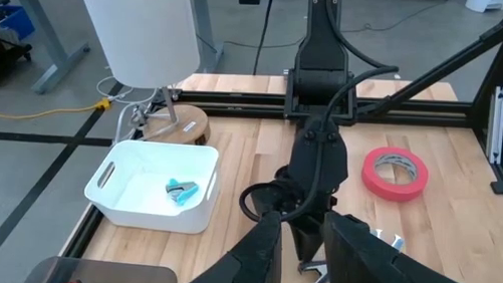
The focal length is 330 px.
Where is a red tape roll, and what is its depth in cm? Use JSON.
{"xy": [387, 155], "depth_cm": 64.1}
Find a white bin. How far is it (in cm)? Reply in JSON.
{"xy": [126, 191], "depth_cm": 59.8}
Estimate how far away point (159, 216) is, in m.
0.513
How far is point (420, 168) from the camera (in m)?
0.613
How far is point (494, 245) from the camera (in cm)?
52.5
